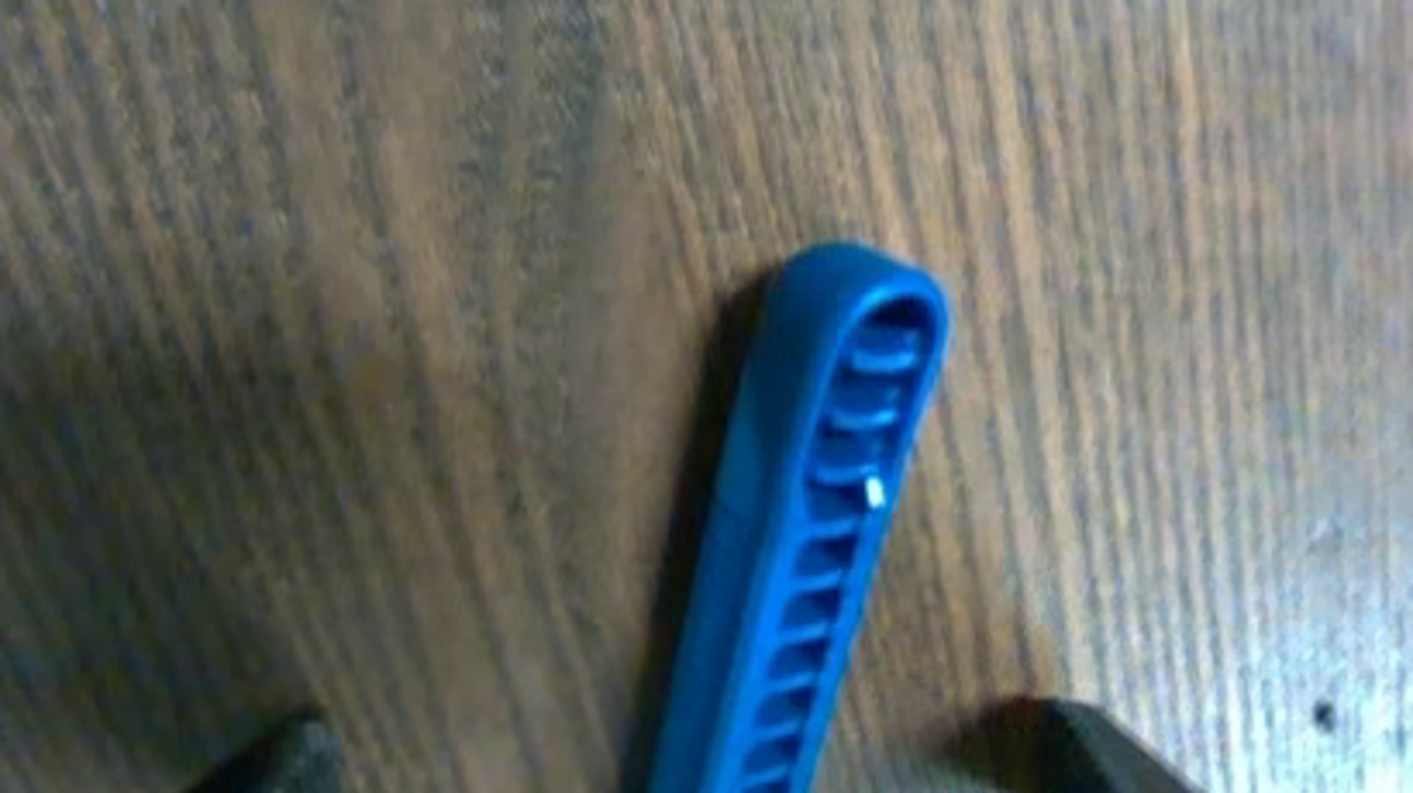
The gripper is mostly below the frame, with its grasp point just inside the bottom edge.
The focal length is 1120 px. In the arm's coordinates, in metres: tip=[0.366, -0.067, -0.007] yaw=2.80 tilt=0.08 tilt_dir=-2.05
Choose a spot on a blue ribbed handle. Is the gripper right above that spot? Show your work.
Blue ribbed handle: pixel (852, 332)
Spot straight below the gripper: (659, 768)
Gap right in the picture ≈ 0.013 m
Gap up in the picture ≈ 0.041 m
Picture right, in the arm's axes = (cos(yaw), sin(yaw)) = (cos(2.80), sin(2.80)) = (-0.942, 0.335)
Picture up, in the arm's axes = (-sin(yaw), cos(yaw)) = (-0.335, -0.942)
Move = gap right · picture right + gap up · picture up = 0.013 · (-0.942, 0.335) + 0.041 · (-0.335, -0.942) = (-0.026, -0.034) m
Goal = tip + move = (0.366, -0.067) + (-0.026, -0.034) = (0.340, -0.101) m
Length of the move = √((-0.026)² + (-0.034)²) = 0.043 m
Lined up (within 0.02 m)? 0.043 ≥ 0.02, so no
